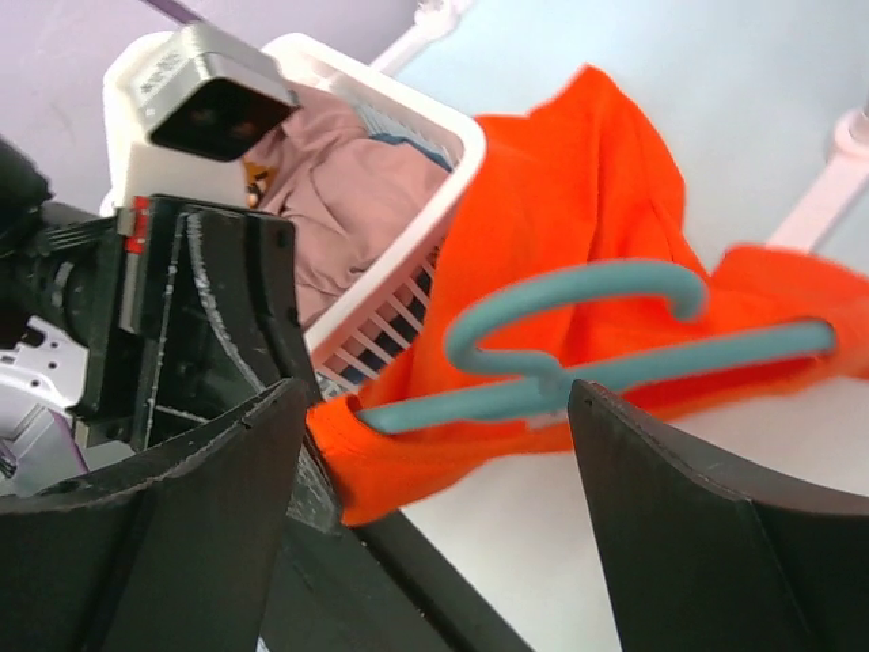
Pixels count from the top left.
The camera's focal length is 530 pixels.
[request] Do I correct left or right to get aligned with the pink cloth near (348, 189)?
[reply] Left.
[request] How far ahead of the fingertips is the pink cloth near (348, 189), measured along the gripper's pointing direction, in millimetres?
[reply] Still 311mm.
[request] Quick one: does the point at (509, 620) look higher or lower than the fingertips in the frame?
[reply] In the frame, the point at (509, 620) appears lower than the fingertips.
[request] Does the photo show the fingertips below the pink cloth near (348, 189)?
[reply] Yes.
